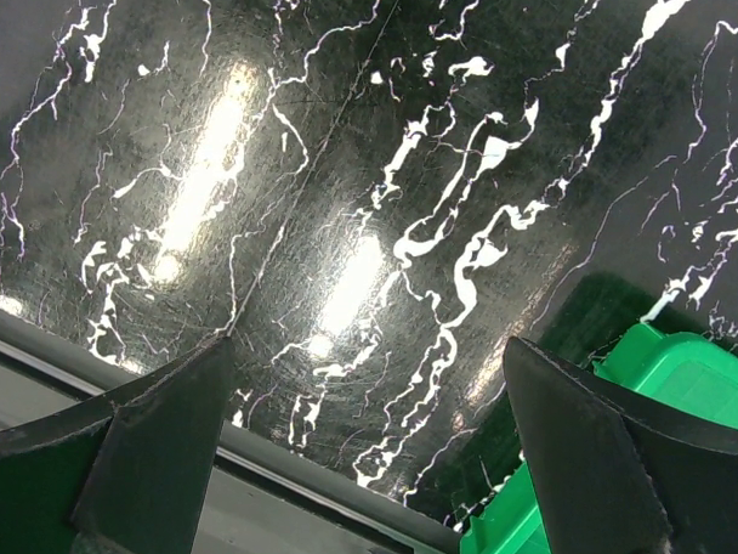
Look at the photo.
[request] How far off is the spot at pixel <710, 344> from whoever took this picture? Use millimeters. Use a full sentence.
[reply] The depth of the spot at pixel <710, 344> is 242 mm.
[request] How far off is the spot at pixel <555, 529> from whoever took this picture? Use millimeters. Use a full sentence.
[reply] The depth of the spot at pixel <555, 529> is 109 mm.
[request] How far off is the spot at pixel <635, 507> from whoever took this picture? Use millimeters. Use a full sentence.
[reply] The depth of the spot at pixel <635, 507> is 76 mm.
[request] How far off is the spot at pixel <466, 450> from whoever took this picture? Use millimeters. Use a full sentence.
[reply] The depth of the spot at pixel <466, 450> is 343 mm.
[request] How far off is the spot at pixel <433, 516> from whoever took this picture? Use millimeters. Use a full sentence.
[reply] The depth of the spot at pixel <433, 516> is 364 mm.
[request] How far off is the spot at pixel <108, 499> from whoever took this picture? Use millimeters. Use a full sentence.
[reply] The depth of the spot at pixel <108, 499> is 79 mm.
